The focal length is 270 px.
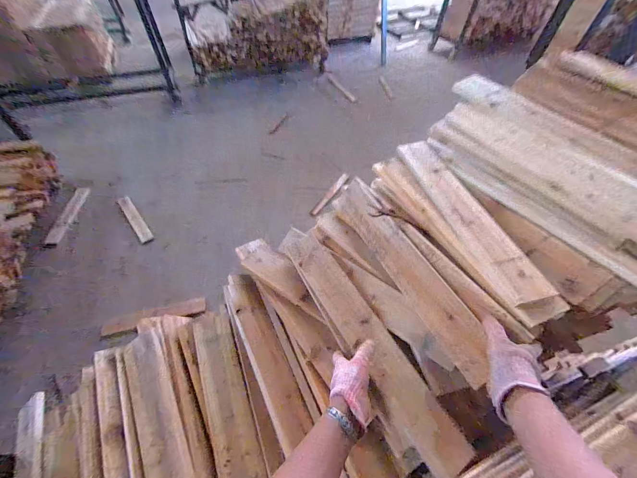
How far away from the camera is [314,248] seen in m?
0.71

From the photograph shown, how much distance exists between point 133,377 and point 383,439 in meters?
0.56

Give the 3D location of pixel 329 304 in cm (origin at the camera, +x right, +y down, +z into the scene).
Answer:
(2.6, 14.8, 62.1)

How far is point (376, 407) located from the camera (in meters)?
0.54

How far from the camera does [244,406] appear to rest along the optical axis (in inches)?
23.27

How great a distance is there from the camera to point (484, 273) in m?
0.53

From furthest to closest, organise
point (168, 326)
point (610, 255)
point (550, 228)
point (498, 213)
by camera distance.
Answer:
point (168, 326) → point (498, 213) → point (550, 228) → point (610, 255)

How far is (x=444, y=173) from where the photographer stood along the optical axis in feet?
2.29

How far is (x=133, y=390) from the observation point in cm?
60.7

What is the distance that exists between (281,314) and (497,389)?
17.45 inches

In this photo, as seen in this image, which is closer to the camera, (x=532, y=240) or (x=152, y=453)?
(x=152, y=453)

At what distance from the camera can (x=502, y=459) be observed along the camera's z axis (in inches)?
17.41

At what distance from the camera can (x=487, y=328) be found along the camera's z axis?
0.47 m

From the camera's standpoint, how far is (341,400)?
0.42 metres

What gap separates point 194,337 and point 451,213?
0.68 metres

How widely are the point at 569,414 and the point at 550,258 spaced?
28.7cm

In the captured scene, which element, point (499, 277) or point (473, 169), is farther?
point (473, 169)

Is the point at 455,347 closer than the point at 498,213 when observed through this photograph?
Yes

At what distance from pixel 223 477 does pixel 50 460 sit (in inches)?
20.37

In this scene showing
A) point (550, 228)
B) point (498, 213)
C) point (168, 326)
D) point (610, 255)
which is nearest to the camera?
point (610, 255)

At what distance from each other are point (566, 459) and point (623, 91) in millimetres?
799

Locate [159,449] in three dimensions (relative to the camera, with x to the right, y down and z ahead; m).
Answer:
(-0.307, 0.405, 0.526)

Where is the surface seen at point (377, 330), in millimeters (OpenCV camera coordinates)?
(127, 197, 589)
